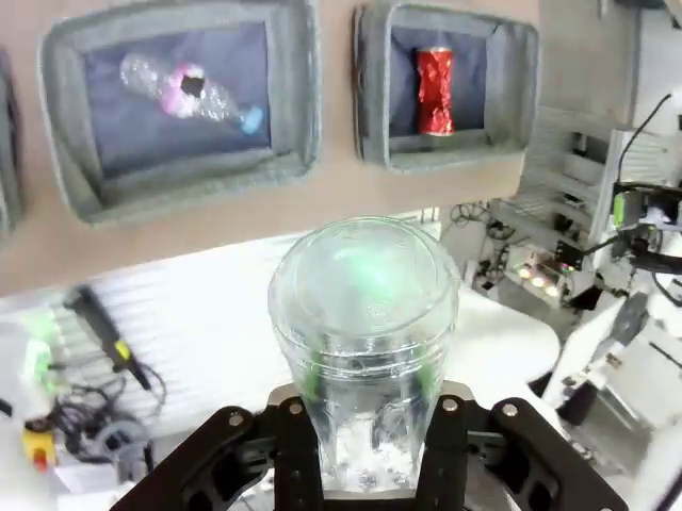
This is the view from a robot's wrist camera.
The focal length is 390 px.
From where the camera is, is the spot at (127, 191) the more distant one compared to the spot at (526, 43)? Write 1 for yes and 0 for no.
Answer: 0
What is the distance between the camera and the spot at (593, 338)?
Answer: 167.6 centimetres.
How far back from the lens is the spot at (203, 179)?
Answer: 41.8 centimetres.
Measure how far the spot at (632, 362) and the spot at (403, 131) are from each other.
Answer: 350.1 centimetres.
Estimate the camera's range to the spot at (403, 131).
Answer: 53.6 centimetres.
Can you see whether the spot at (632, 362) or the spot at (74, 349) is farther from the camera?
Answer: The spot at (632, 362).
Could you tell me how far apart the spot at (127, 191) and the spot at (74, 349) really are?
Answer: 39.7 centimetres.
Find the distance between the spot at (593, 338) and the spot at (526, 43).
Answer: 170.6 centimetres.
